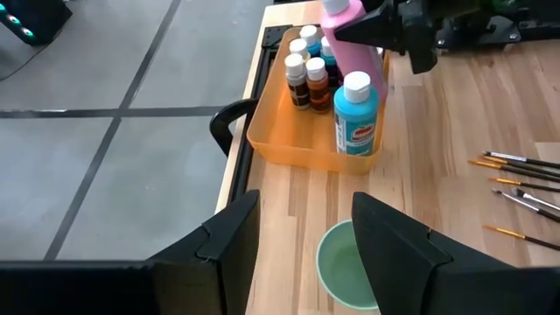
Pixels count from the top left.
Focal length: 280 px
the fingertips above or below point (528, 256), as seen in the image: above
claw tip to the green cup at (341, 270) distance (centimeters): 27.7
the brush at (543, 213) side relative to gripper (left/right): right
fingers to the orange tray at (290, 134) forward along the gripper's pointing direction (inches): 14.7
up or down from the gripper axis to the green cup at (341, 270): down
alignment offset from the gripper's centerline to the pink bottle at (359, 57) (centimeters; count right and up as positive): (8.1, 5.6)
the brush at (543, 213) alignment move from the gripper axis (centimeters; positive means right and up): (31.0, -12.3)
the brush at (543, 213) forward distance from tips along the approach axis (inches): 8.1
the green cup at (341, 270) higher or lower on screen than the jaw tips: lower
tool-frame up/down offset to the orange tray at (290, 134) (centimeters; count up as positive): -6.9
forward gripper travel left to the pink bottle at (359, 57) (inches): 10.4
